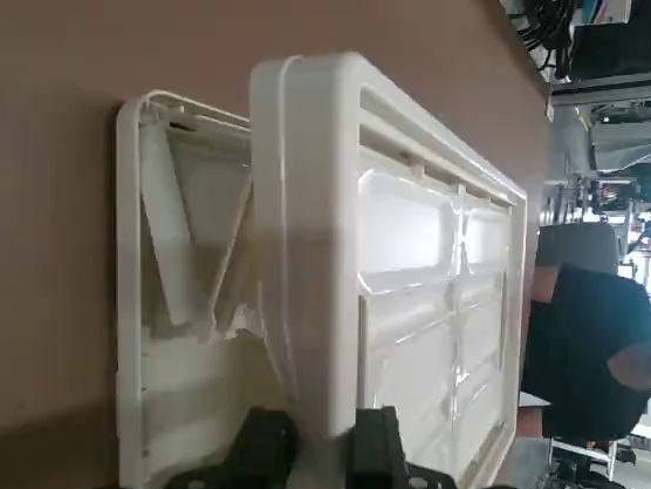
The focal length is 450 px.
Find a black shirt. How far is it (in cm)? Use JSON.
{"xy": [598, 316], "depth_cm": 119.8}
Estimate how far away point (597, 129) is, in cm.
564.2
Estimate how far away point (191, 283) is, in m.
0.223
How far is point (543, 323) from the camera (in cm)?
127.7
